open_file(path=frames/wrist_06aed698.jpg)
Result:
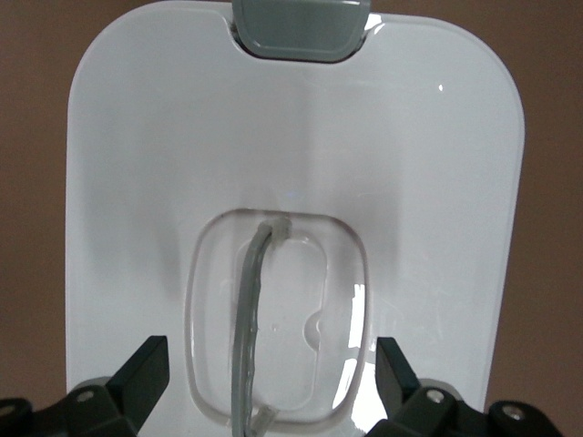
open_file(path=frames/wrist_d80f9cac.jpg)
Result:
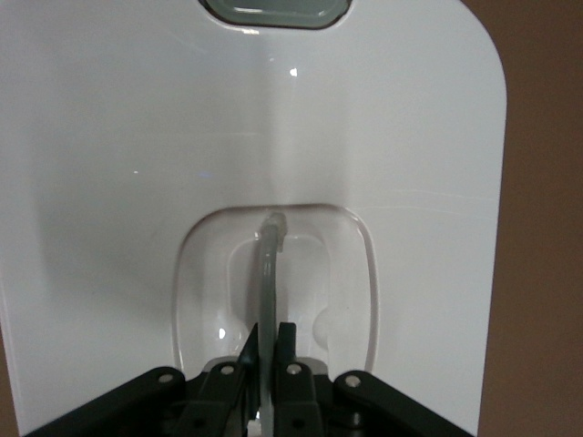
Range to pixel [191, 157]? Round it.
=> 19 centimetres
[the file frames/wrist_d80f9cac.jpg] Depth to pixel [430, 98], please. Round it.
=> 20 centimetres
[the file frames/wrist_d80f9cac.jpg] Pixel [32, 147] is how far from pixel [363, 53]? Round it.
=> 18 centimetres
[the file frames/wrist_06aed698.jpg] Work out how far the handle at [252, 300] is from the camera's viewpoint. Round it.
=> 18 centimetres
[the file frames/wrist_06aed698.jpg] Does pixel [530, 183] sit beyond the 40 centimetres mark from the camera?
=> No
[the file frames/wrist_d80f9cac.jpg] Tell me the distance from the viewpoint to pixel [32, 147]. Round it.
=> 17 centimetres
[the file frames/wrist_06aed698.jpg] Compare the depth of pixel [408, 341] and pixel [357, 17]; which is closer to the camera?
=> Pixel [357, 17]
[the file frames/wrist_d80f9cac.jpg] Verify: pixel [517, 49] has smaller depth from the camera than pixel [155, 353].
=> No
